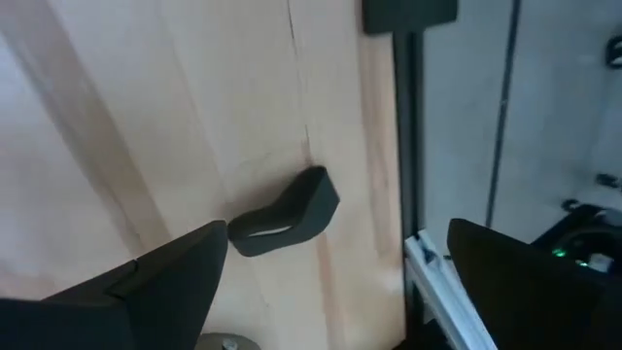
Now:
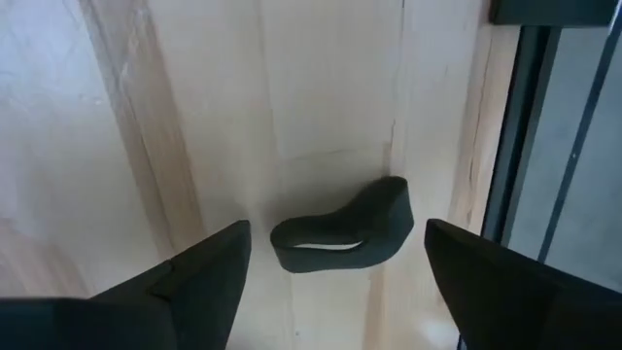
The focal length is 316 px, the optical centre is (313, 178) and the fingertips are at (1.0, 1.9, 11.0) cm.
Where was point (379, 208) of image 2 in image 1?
[307, 195]
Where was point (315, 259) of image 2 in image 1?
[265, 242]
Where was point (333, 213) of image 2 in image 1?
[271, 205]
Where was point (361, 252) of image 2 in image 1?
[300, 230]
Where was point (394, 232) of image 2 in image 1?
[322, 208]
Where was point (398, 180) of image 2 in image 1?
[318, 170]
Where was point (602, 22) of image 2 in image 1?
[451, 19]
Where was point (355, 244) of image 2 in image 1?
[295, 224]
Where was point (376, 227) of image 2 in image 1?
[307, 210]
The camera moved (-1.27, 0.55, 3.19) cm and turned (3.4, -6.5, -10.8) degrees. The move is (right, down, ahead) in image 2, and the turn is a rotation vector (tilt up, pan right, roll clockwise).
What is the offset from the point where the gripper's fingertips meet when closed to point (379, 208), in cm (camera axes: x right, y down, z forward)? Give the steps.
Match in image 1: (307, 195)
Lens distortion: small
With the camera's turn undone = (307, 195) rotated by (-3.4, 6.5, 10.8) degrees = (338, 216)
Disparity in x = 338 − 379 = -41 px
Pixels from centre = 338 − 313 = 25 px
Depth = (focal length × move right − pixels from centre × move ahead) / disparity = (316 × (-1.27) − 25 × 3.19) / (-41) = (-401.32 − 79.75) / (-41) = -481.07 / (-41) = 11.7 cm
Right of the camera = (x − centre x) × depth / focal length = (379 − 313) × 11.7 / 316 = 2.4 cm
Down from the camera = (y − centre y) × depth / focal length = (208 − 178) × 11.7 / 316 = 1.1 cm
Offset = (right, down, depth) − fingertips = (2.4, 1.1, 11.7) − (1.0, 1.9, 11.0) = (1.4, -0.8, 0.7) cm
If I closed now, would that point be between the fingertips? maybe
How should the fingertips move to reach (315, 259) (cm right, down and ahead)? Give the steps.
Match in image 1: (265, 242)
Lens distortion: small
With the camera's turn undone = (265, 242) rotated by (-3.4, 6.5, 10.8) degrees = (288, 254)
Disparity in x = 288 − 315 = -27 px
Pixels from centre = 288 − 313 = -25 px
Depth = (focal length × move right − pixels from centre × move ahead) / disparity = (316 × (-1.27) − (-25) × 3.19) / (-27) = (-401.32 − (-79.75)) / (-27) = -321.57 / (-27) = 11.9 cm
Right of the camera = (x − centre x) × depth / focal length = (315 − 313) × 11.9 / 316 = 0.1 cm
Down from the camera = (y − centre y) × depth / focal length = (259 − 178) × 11.9 / 316 = 3.1 cm
Offset = (right, down, depth) − fingertips = (0.1, 3.1, 11.9) − (1.0, 1.9, 11.0) = (-0.9, 1.2, 0.9) cm
If I closed now, would that point be between the fingertips? maybe
